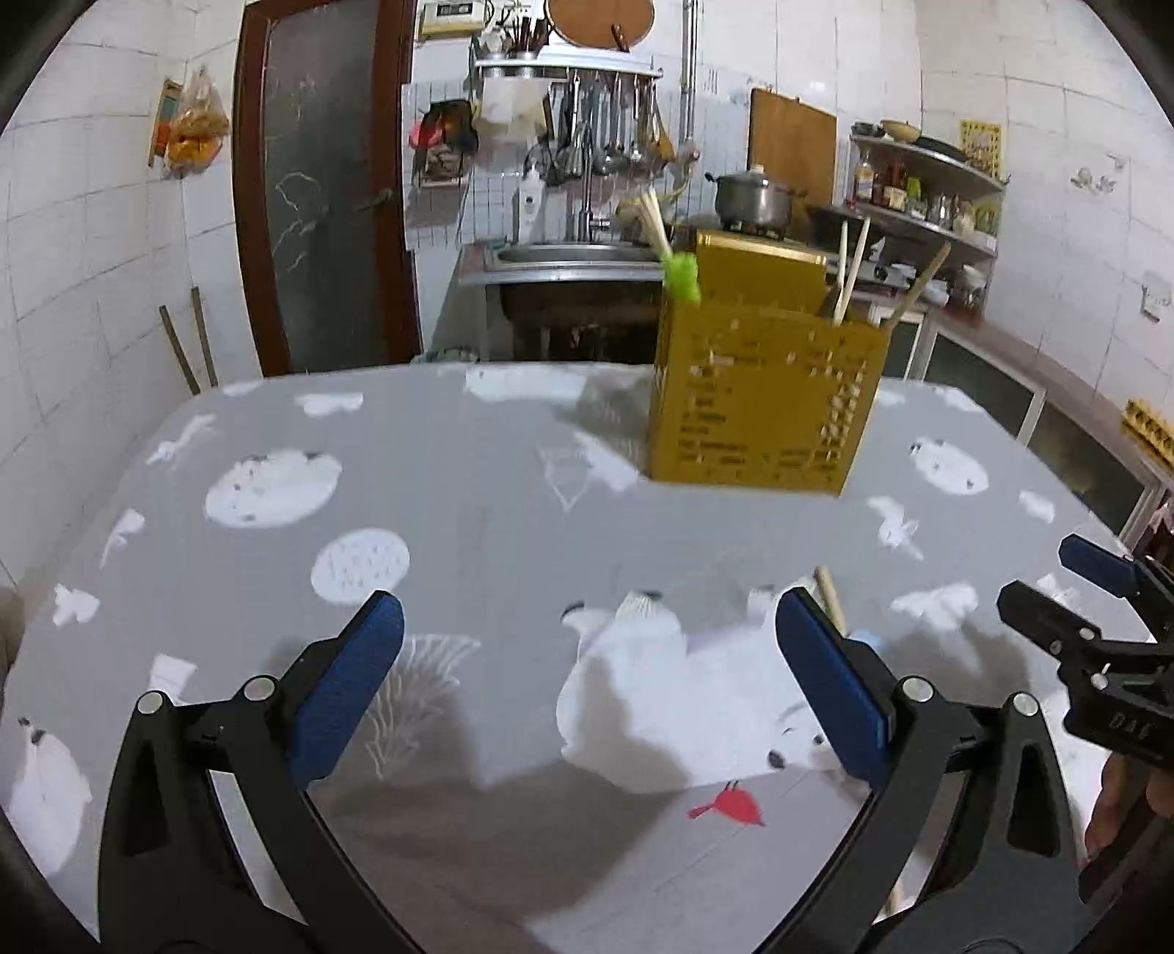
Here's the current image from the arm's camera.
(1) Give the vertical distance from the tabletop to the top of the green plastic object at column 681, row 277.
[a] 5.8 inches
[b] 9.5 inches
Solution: a
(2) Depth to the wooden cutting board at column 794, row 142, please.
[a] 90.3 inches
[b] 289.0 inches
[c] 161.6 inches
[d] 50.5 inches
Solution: d
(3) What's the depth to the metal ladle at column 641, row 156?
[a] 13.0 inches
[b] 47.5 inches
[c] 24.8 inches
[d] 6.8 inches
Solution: b
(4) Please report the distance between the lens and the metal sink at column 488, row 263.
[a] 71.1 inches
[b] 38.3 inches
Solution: b
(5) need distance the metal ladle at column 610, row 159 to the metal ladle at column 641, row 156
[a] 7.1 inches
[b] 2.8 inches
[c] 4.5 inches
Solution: c
